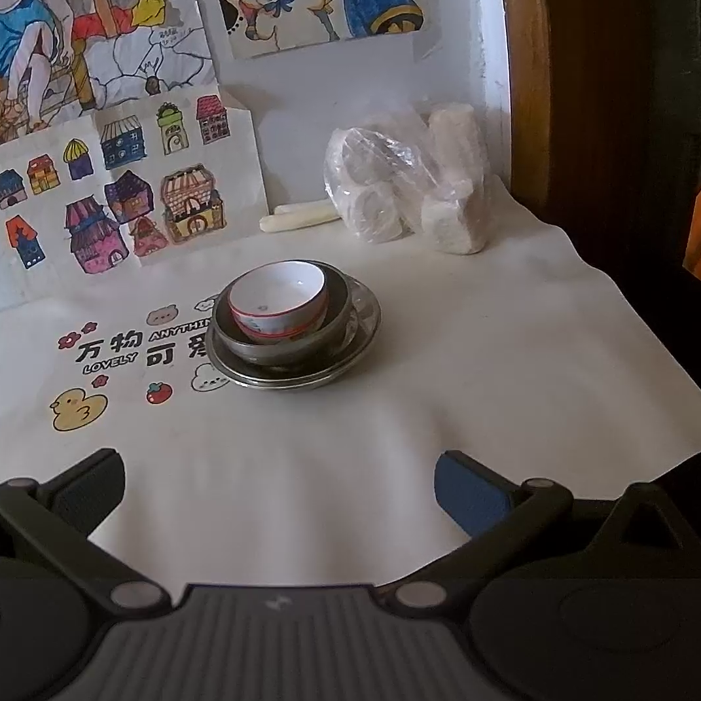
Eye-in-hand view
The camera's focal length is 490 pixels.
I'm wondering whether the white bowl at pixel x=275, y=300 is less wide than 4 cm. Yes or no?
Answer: No.
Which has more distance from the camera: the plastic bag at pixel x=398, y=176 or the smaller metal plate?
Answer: plastic bag
